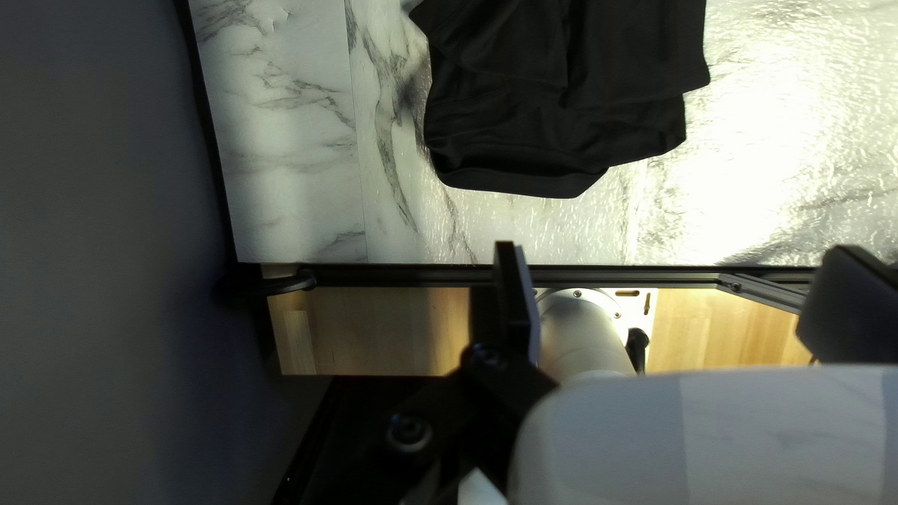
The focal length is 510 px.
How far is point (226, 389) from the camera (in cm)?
62.1
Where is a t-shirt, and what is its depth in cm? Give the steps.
Pixel: (566, 74)
Endpoints: (427, 99), (682, 99)
Size in pixels = 682 − 427 = 255 px
Actual size ≈ 24.8 cm
Distance from the camera = focal length × actual size / size in pixels = 510 × 24.8 / 255 = 49.6 cm
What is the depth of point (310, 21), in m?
0.50
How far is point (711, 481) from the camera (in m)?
0.06
